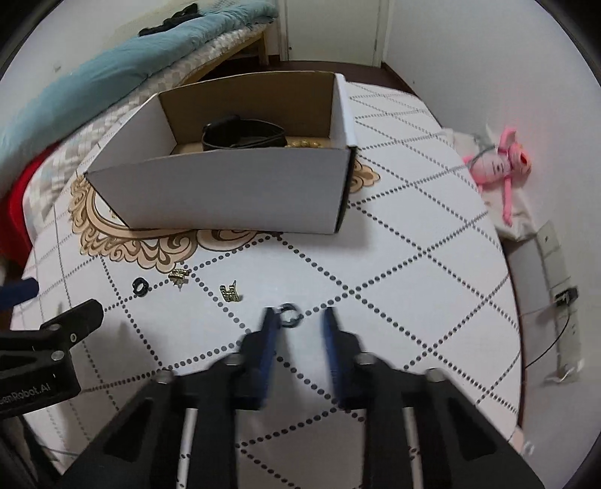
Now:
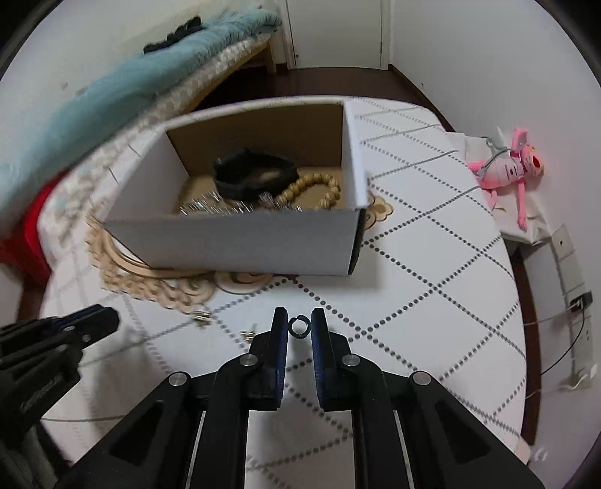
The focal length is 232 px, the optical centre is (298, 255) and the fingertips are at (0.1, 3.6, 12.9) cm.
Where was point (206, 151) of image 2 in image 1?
[196, 118]
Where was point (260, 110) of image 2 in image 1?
[253, 77]
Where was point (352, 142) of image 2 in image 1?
[343, 104]
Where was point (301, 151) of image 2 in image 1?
[291, 121]
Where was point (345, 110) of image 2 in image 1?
[336, 78]
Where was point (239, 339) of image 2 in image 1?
[218, 297]
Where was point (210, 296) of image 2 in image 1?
[190, 254]
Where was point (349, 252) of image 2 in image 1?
[337, 201]
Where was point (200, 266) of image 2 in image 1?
[182, 225]
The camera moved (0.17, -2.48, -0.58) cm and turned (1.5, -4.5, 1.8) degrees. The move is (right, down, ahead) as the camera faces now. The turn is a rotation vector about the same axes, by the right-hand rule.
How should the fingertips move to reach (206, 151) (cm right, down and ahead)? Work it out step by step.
In image 1: (196, 118)
Lens distortion: too large to triangulate
Depth by eye ≈ 20.0 cm
Right of the camera ≈ -9.2 cm
Down from the camera ≈ -10.3 cm
Offset = (right, down, depth) - fingertips = (-9.2, -10.3, 20.0) - (0.1, 3.6, 12.9) = (-9.3, -13.9, 7.1) cm
Is that point where the fingertips would close? no
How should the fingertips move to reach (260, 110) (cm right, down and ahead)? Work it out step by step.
In image 1: (253, 77)
Lens distortion: too large to triangulate
Depth by eye ≈ 16.4 cm
Right of the camera ≈ -3.2 cm
Down from the camera ≈ -12.1 cm
Offset = (right, down, depth) - fingertips = (-3.2, -12.1, 16.4) - (0.1, 3.6, 12.9) = (-3.3, -15.7, 3.5) cm
Is that point where the fingertips would close? no
